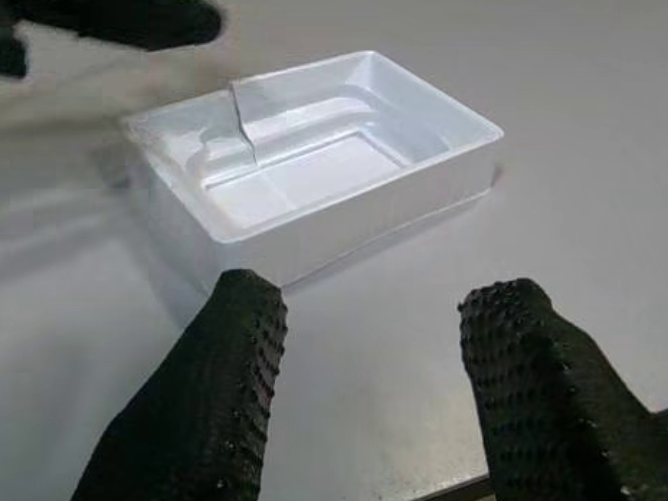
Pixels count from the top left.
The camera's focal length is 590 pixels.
From the camera, how far is the surface at x=223, y=246? [cm]
20.4 cm
What's the z-distance of the surface at x=413, y=42 from the camera? [cm]
38.9 cm
Report the depth value at the surface at x=363, y=84. [cm]
30.4 cm
Give the depth of the surface at x=596, y=484 relative to the camera. [cm]
6.1 cm
what is distance of the surface at x=619, y=434 to the camera
[cm]
6.2 cm
What's the camera depth reading for the surface at x=517, y=415? [cm]
7.9 cm
Depth reading at the surface at x=621, y=426? [cm]
6.3 cm
